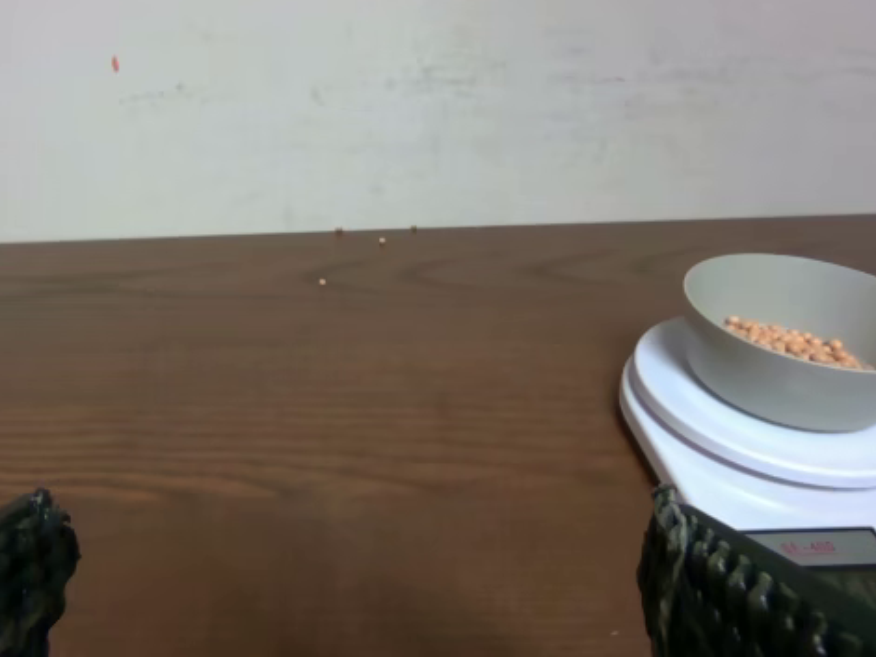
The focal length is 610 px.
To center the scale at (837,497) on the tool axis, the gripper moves 220 millimetres right and 122 millimetres down.
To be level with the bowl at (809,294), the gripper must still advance 248 millimetres.
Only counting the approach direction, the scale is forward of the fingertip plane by 142 millimetres.
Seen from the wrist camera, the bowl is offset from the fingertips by 259 millimetres right.
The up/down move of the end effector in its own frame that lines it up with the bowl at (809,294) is 66 millimetres down.
